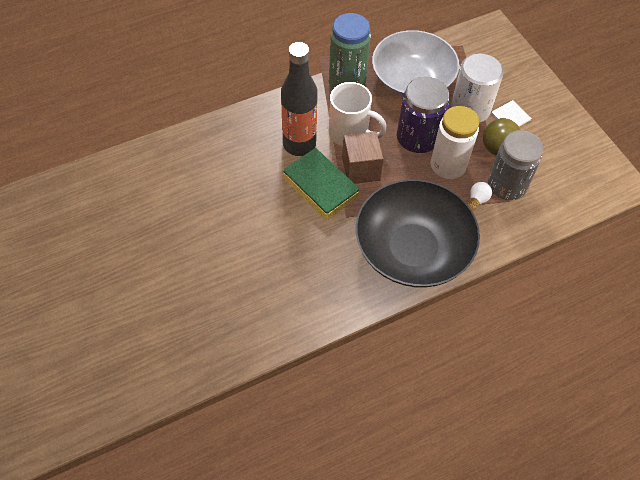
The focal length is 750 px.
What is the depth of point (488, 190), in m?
1.257
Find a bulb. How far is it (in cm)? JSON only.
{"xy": [479, 194], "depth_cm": 125.5}
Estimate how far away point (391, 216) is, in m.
1.255
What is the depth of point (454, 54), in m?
1.396
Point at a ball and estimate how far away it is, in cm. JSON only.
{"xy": [498, 133], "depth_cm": 128.4}
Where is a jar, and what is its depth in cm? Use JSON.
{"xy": [515, 165], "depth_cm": 120.4}
